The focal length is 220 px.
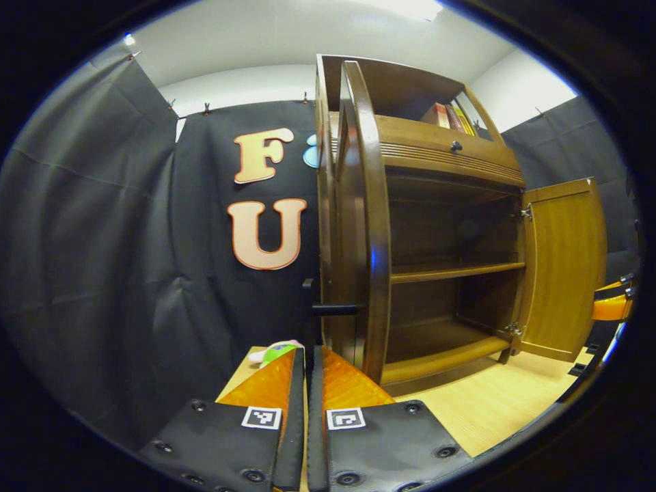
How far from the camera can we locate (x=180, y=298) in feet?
2.285

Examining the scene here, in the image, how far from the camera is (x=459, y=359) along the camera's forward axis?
44.6cm

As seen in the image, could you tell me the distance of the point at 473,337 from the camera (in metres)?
0.557

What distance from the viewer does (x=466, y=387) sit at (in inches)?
15.10

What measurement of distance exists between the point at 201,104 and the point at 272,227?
3.346 ft

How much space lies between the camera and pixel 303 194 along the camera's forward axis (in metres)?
0.856

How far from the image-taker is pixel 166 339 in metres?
0.568

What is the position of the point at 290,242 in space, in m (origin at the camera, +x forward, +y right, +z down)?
(0.850, -0.146, -0.014)

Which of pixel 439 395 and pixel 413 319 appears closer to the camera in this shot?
pixel 439 395

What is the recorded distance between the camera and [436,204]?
77.3 cm

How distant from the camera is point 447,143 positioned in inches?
15.75

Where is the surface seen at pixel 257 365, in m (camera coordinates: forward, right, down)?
(0.597, -0.226, 0.453)

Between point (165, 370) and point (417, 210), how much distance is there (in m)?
1.171

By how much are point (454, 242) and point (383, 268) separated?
2.576ft

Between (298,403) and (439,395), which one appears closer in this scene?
(298,403)

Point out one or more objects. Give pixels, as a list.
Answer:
- green plush toy (277,352)

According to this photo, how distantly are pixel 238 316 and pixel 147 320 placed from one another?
0.430 m

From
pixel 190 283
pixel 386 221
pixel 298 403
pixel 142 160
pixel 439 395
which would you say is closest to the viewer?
pixel 298 403
